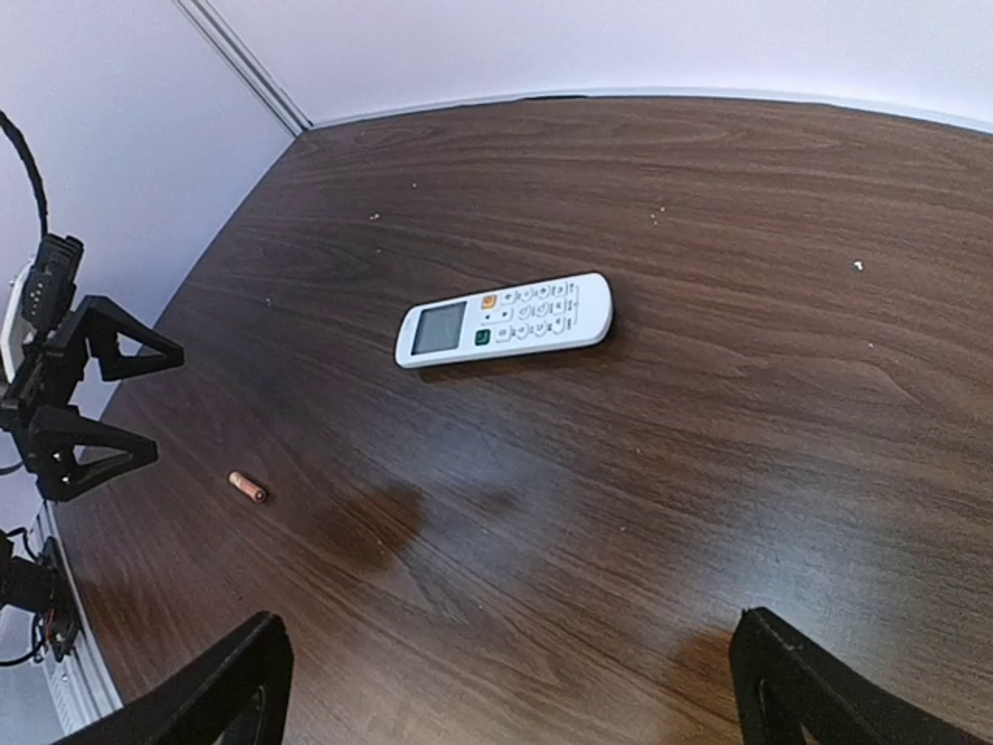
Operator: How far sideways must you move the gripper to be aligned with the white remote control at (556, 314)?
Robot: Looks like 2.7 cm to the right.
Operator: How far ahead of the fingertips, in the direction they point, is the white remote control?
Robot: The white remote control is 22.4 cm ahead.
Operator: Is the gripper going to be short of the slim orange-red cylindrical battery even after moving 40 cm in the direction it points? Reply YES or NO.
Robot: NO.
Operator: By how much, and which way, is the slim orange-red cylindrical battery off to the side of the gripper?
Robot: Best guess: 21.2 cm to the left.
